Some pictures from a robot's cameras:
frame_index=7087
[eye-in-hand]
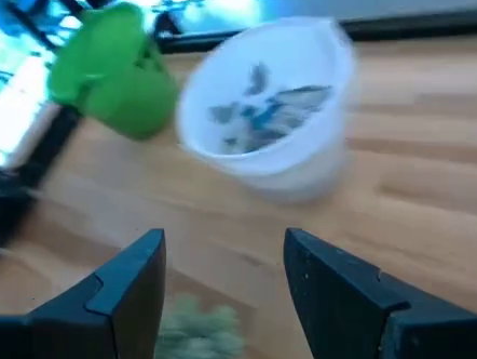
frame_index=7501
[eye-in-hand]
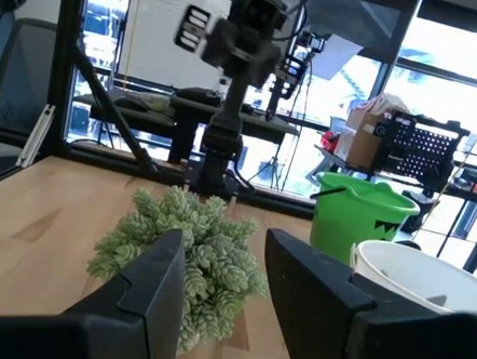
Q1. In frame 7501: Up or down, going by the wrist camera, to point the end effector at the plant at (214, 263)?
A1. Down

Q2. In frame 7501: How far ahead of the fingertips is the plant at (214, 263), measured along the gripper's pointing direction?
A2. About 5.5 inches

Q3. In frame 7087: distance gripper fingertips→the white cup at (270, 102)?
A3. About 11.8 inches

